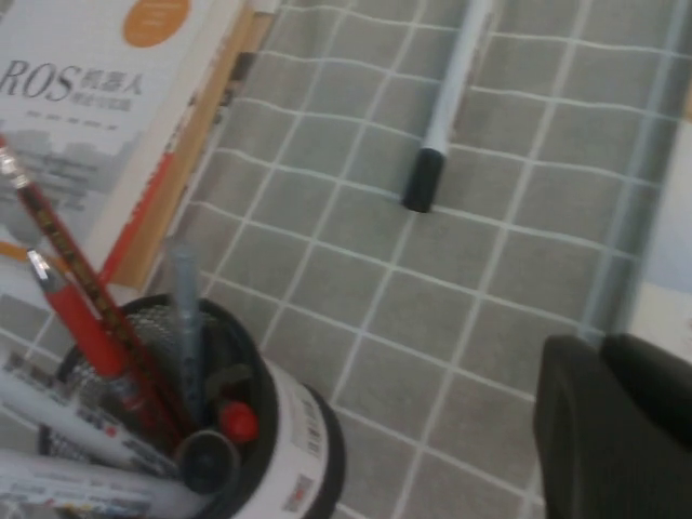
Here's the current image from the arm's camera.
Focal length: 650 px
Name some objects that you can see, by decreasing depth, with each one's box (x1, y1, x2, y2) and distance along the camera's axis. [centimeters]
book: [0, 0, 243, 269], 40.2 cm
book: [109, 9, 267, 290], 37.7 cm
book: [114, 2, 275, 293], 37.4 cm
white marker: [402, 0, 494, 213], 33.6 cm
book: [625, 85, 692, 362], 26.7 cm
red pencil: [0, 135, 192, 447], 26.2 cm
black mesh pen holder: [38, 295, 278, 519], 25.6 cm
red pen: [27, 249, 154, 426], 24.4 cm
red pen: [218, 401, 258, 444], 23.0 cm
white marker: [0, 347, 177, 477], 22.3 cm
gray pen: [165, 240, 204, 425], 21.5 cm
white marker: [0, 449, 210, 519], 20.5 cm

